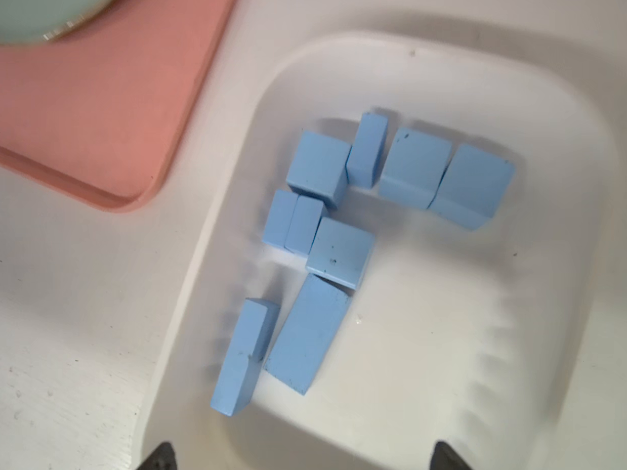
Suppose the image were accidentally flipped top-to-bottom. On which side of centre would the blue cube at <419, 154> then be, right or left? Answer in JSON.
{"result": "right"}
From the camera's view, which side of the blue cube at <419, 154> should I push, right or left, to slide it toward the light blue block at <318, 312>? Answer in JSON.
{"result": "right"}
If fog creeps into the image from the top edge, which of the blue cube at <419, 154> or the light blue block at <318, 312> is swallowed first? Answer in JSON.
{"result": "the blue cube"}
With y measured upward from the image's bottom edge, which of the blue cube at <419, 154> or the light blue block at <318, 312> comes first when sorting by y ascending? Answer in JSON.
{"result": "the light blue block"}
